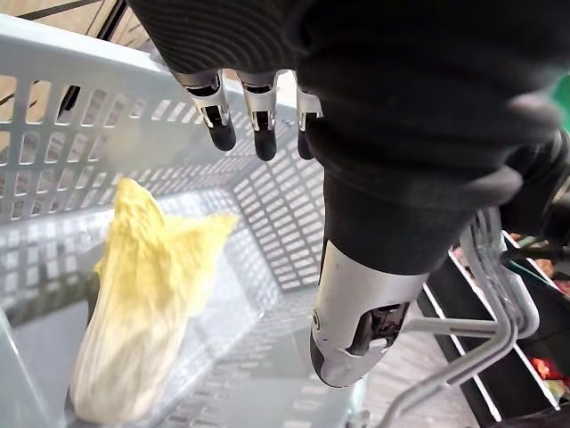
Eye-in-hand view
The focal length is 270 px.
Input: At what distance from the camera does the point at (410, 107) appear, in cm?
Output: 5.0 centimetres
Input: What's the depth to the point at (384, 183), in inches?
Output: 2.4 inches
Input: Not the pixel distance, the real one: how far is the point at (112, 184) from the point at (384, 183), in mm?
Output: 277 millimetres
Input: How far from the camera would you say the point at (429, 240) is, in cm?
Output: 7.0 centimetres
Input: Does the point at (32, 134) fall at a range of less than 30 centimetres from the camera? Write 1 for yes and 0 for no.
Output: 1
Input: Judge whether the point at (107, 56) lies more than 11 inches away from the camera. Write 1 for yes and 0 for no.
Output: 0
